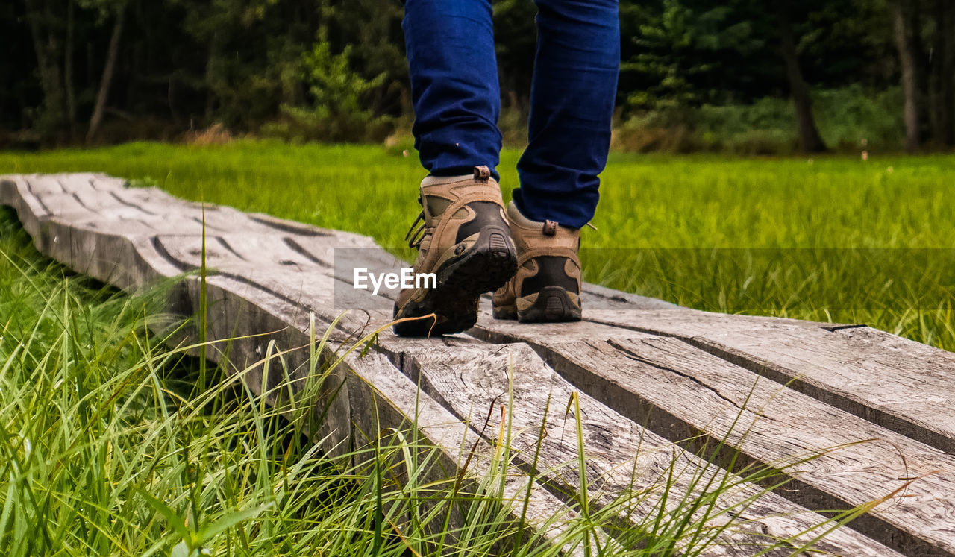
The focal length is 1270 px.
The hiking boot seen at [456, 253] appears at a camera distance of 1.57 meters.
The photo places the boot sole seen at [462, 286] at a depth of 1.59 meters.
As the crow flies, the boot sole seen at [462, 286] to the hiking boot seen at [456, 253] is 0.04 meters.
